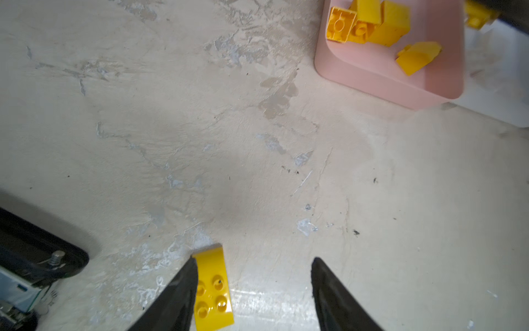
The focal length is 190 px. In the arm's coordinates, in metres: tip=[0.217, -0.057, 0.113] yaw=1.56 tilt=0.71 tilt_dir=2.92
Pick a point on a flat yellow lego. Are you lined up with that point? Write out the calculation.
Flat yellow lego: at (211, 286)
Spot straight below the gripper: (235, 236)
Offset right in the image ≈ -0.022 m
Offset up in the image ≈ -0.035 m
Image right, in the arm's axes = (cos(yaw), sin(yaw)) = (cos(1.56), sin(1.56)) = (0.011, 1.000)
Image up, in the arm's axes = (-sin(yaw), cos(yaw)) = (-1.000, 0.011)
Move = offset right × image right + offset up × image up = -0.022 × (0.011, 1.000) + (-0.035) × (-1.000, 0.011) = (0.035, -0.022) m
Goal = tip + move = (0.217, -0.057) + (0.035, -0.022) = (0.252, -0.079) m
Distance to move = √(0.035² + (-0.022)²) = 0.041 m
Lined up (within 0.02 m)? 0.041 ≥ 0.02, so no
